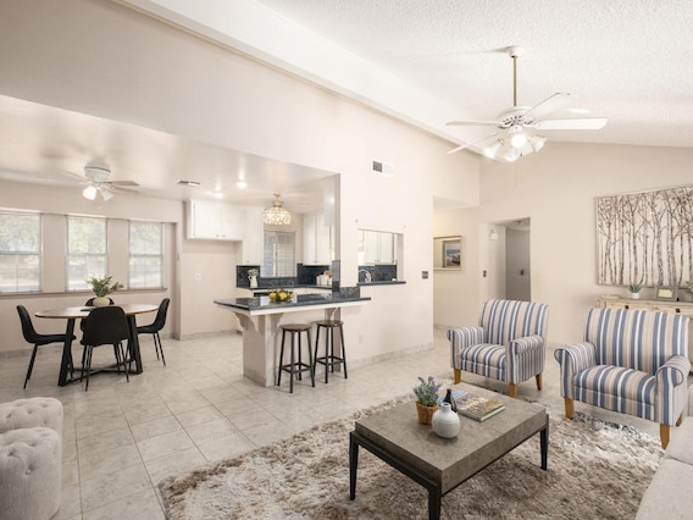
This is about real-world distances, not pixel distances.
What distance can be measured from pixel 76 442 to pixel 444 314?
19.6ft

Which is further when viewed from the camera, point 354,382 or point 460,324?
point 460,324

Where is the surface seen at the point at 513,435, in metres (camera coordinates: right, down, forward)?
(0.97, 1.02, 2.05)

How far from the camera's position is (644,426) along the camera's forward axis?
288 cm

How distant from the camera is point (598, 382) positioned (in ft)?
9.33

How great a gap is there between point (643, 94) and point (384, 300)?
3518 mm

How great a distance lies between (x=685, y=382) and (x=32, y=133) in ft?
18.9

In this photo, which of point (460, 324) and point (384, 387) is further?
point (460, 324)

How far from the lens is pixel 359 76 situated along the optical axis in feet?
12.4

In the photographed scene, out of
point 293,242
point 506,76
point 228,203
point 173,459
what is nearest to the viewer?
point 173,459

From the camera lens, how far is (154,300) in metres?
6.54

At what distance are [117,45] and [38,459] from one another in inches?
112

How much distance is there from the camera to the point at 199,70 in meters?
3.24

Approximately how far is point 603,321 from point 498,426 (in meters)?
1.98

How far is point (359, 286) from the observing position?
473cm

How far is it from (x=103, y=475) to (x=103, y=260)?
4708 millimetres

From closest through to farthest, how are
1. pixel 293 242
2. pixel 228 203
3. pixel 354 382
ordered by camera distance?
pixel 354 382, pixel 228 203, pixel 293 242

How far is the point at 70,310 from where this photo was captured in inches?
183

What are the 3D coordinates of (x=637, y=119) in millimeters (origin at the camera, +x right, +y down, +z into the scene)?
(3005, -1453, 3596)

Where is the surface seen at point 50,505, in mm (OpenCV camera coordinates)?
(-1581, 1318, 1982)

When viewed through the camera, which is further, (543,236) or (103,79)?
(543,236)

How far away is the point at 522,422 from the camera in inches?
83.5

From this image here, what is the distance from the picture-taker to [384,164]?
4980 millimetres
